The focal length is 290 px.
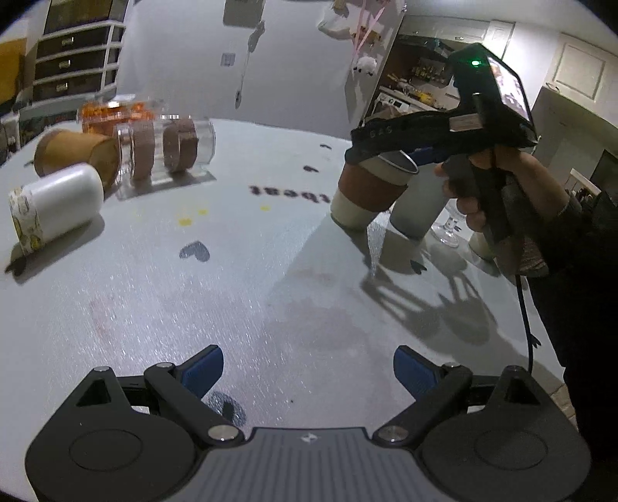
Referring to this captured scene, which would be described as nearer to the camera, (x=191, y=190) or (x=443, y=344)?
(x=443, y=344)

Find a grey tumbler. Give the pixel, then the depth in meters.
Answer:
(419, 211), 0.354 meters

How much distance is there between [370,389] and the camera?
196 mm

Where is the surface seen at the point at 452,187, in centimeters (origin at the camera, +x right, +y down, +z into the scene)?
(12.6, -8.2, 21.9)

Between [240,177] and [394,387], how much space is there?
32.6 cm

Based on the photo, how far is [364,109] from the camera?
116.2 cm

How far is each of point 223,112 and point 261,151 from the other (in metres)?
0.800

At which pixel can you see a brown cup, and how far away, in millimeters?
(77,155), 217 millimeters

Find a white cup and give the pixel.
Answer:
(54, 205)

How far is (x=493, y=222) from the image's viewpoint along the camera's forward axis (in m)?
0.200

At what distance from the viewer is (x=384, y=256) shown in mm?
327

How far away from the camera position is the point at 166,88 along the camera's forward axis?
88.1 centimetres

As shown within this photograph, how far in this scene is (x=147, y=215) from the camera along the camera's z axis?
266 mm

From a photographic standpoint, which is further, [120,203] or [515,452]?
[120,203]

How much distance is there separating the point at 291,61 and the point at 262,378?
1233mm

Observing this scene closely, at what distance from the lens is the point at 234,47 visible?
2.744 ft

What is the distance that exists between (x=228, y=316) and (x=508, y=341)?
315mm

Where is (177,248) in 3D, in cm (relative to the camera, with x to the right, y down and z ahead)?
(-12.0, -3.0, 24.5)

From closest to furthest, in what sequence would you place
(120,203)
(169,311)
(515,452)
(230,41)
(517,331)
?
1. (515,452)
2. (169,311)
3. (120,203)
4. (517,331)
5. (230,41)

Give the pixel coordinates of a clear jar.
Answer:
(166, 149)

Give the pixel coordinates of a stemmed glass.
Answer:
(448, 228)

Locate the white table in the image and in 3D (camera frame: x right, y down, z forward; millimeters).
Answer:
(270, 290), at (-31, 7, 241)

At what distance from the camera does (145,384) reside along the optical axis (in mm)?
84
